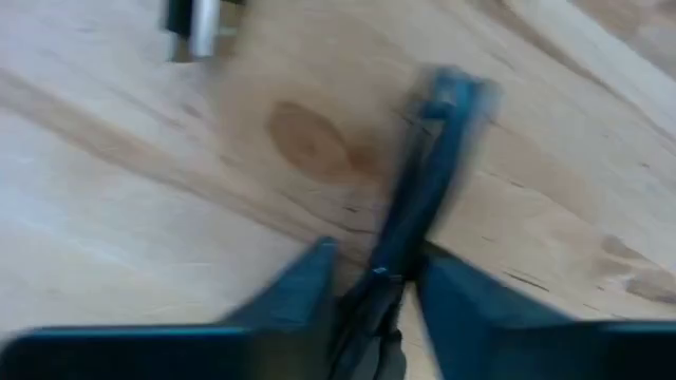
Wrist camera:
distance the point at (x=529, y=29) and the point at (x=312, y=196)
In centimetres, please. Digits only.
7.1
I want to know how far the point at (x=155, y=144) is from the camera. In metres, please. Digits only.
0.089
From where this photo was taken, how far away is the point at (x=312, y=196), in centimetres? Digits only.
9.7
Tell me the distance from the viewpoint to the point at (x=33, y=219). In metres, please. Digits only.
0.093
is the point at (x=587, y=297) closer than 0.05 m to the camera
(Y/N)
N
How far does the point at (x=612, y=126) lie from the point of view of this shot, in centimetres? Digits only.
9.6
